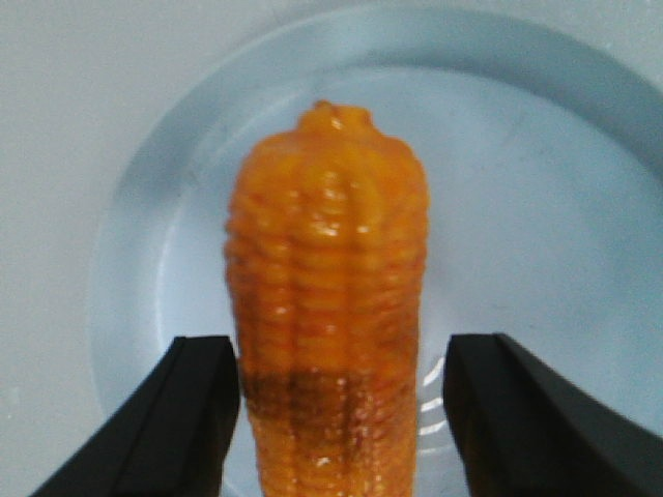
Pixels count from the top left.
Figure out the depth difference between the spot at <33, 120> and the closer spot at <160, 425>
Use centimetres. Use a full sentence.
The spot at <33, 120> sits deeper in the scene than the spot at <160, 425>, by 9 cm.

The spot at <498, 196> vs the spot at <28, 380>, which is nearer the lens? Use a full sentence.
Between the spot at <28, 380> and the spot at <498, 196>, the nearer to the camera turns out to be the spot at <498, 196>.

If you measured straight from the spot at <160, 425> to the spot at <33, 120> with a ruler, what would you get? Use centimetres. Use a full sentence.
The distance of the spot at <160, 425> from the spot at <33, 120> is about 14 cm.

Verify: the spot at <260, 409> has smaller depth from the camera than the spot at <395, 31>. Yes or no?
yes

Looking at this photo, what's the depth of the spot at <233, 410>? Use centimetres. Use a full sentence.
The camera sees the spot at <233, 410> at a depth of 11 cm.

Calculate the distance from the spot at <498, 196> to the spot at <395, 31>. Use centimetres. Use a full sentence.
The distance of the spot at <498, 196> from the spot at <395, 31> is about 5 cm.

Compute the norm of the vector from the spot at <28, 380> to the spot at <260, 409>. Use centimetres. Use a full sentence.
The direct distance between the spot at <28, 380> and the spot at <260, 409> works out to 12 cm.

